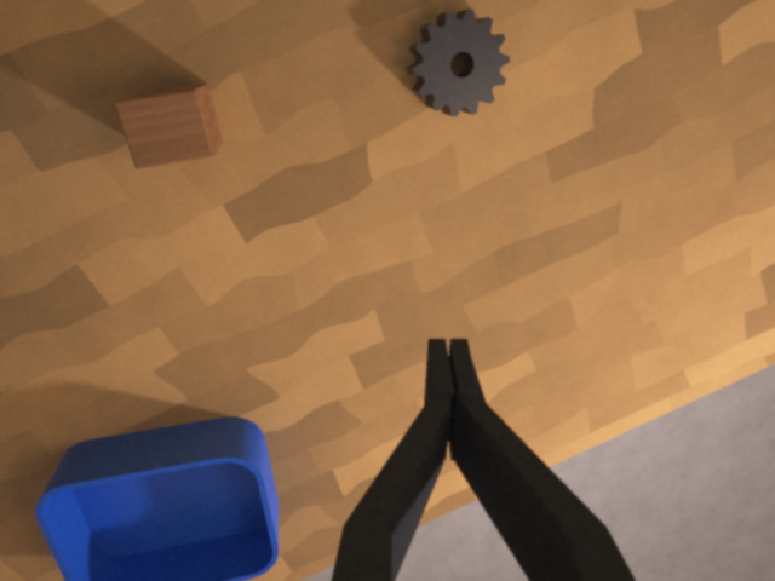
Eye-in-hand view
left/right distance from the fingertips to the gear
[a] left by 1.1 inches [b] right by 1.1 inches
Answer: b
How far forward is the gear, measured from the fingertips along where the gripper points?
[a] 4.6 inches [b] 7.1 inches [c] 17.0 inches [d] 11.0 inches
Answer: b
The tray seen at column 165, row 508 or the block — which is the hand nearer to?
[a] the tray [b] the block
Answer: b
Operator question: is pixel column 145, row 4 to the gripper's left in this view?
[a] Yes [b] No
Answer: a
